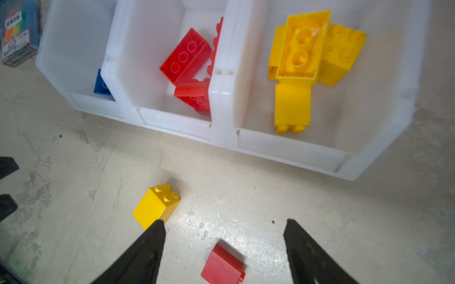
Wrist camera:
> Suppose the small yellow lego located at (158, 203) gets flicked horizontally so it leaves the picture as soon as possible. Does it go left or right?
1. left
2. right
1.
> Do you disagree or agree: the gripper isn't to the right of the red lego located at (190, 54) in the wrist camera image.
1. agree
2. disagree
2.
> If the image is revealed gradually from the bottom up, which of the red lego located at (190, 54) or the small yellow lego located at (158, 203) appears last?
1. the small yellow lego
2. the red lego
2.
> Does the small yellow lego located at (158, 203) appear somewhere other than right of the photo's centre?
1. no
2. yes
2.
